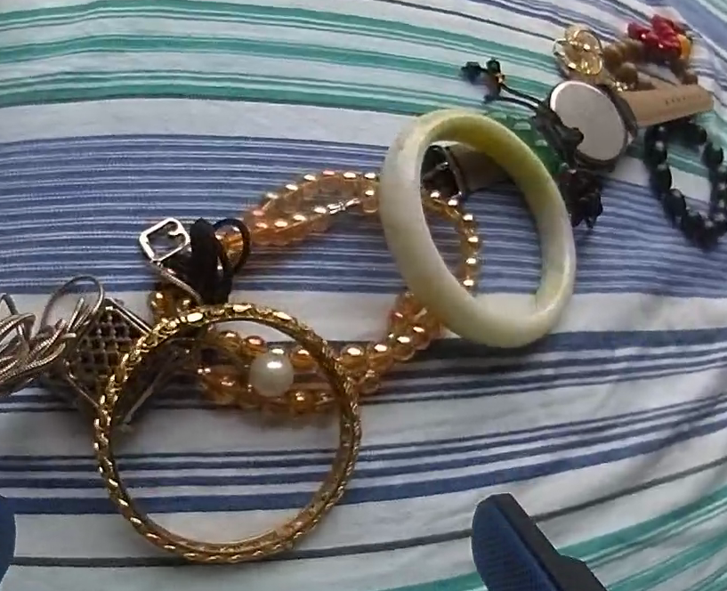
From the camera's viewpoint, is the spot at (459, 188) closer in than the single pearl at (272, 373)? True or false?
false

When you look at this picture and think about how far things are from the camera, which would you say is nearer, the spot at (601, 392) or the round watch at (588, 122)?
spot at (601, 392)

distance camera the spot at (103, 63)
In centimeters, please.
15.8

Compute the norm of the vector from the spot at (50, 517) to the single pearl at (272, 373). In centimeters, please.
7.0

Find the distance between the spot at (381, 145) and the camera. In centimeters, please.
18.2

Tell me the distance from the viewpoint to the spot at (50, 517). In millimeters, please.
114

